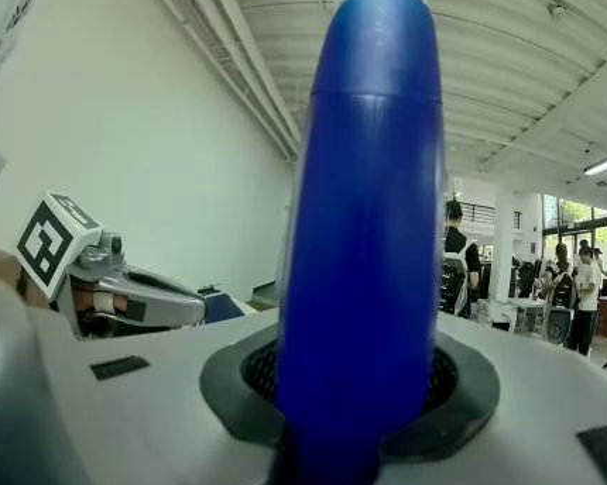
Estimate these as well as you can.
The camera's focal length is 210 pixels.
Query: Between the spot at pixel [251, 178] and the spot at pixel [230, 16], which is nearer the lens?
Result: the spot at pixel [230, 16]
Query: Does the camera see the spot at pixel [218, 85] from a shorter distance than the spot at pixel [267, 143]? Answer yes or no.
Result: yes
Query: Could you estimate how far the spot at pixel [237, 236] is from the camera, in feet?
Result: 9.2 feet
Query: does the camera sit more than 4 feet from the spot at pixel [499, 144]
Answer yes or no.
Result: yes
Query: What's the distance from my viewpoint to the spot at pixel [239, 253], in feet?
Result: 9.6 feet
